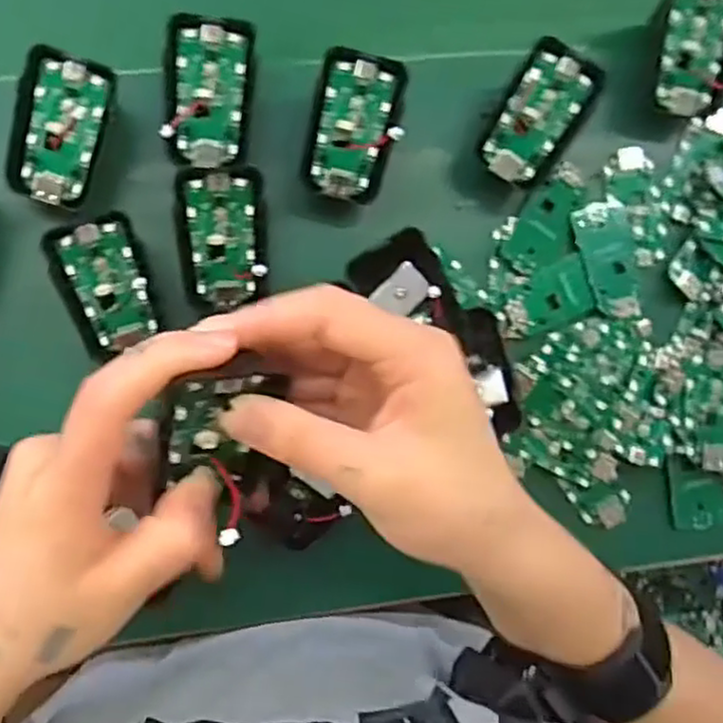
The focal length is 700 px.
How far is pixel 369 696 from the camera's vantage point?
283mm

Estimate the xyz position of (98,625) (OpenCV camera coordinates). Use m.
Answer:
(-0.091, 0.092, 0.235)

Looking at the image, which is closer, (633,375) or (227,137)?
(227,137)

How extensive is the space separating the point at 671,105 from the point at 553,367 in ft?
0.506

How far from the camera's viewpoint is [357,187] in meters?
0.369

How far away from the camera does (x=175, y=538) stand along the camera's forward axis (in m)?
0.232

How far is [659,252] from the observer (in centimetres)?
41.8

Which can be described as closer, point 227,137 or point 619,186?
point 227,137

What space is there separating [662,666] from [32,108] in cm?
37.6

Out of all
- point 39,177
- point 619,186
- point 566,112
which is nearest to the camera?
point 39,177

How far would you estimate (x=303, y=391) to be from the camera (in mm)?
274

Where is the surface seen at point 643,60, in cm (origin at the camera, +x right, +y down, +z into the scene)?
(16.1, -17.3, 42.6)

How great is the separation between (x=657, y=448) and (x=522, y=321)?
0.105m

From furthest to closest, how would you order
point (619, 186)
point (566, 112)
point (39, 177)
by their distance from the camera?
point (619, 186) → point (566, 112) → point (39, 177)

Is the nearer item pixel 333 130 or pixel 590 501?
pixel 333 130

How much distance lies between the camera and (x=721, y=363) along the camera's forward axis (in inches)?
15.72

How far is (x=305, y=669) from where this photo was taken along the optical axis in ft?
1.046

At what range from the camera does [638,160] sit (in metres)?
0.415

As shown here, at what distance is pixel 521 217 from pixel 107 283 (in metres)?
0.223

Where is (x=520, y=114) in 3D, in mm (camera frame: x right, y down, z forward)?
(82, -128, 379)

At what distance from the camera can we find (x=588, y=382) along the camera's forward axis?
39.0 cm

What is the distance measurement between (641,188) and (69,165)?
31.2 centimetres

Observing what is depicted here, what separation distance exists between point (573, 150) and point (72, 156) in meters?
0.296
